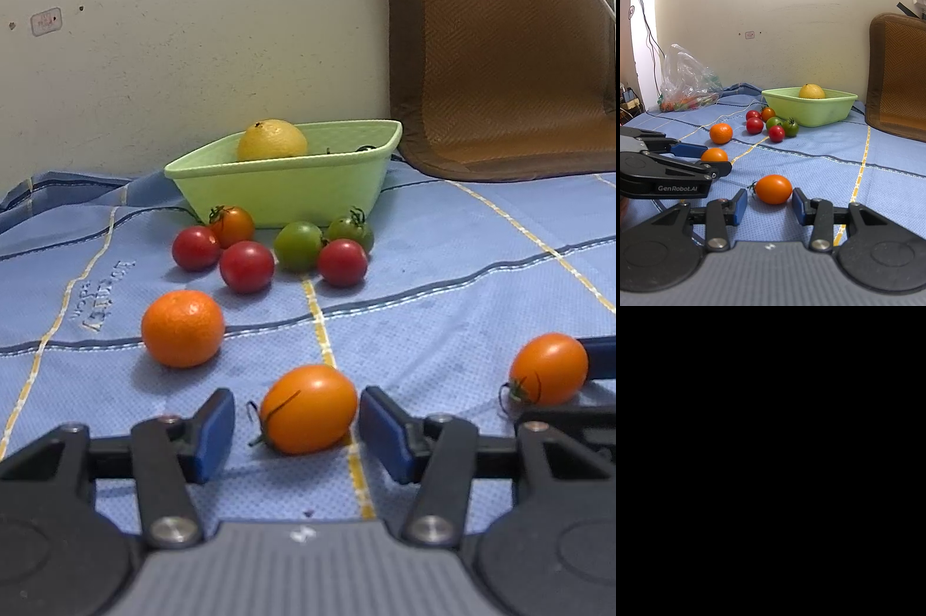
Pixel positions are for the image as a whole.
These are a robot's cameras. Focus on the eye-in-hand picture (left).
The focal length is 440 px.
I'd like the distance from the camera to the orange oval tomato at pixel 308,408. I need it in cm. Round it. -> I'd estimate 13 cm.
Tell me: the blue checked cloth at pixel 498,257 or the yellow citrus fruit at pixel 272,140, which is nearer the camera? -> The blue checked cloth, it seems.
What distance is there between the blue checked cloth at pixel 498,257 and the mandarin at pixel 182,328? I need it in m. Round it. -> Approximately 0.18 m.
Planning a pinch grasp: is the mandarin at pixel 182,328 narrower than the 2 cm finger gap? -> no
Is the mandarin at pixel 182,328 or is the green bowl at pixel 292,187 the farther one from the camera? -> I think the green bowl.
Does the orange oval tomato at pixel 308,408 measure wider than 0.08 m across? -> no
